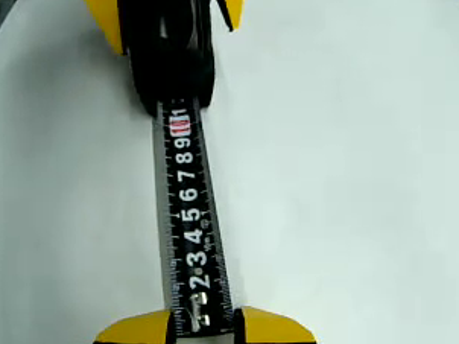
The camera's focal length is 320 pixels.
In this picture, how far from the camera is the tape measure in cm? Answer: 11.6 centimetres
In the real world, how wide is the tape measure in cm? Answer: 2.4 centimetres
